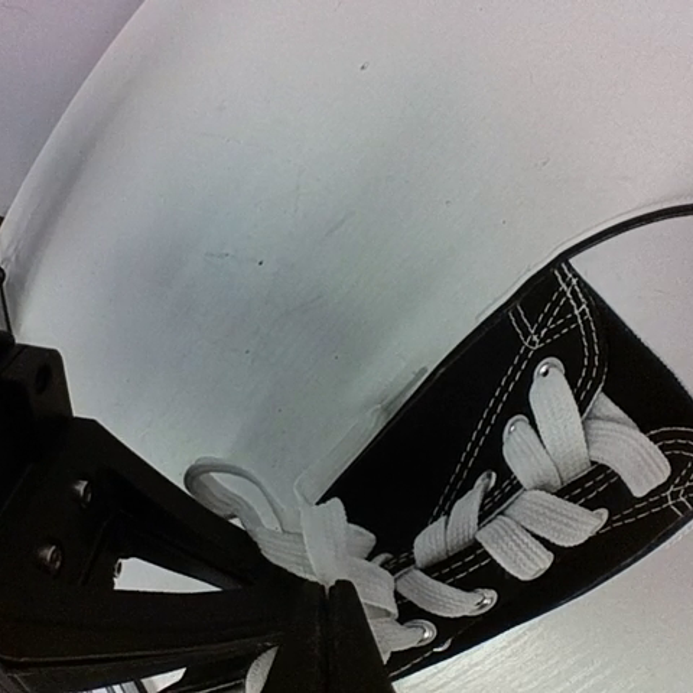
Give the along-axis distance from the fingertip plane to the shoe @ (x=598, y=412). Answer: 1.1 inches along the approach axis.
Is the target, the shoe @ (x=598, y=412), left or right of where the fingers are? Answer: Hmm, right.
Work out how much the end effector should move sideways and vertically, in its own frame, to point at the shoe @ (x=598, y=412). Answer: It's 2.5 inches to the right and 1.0 inches up.
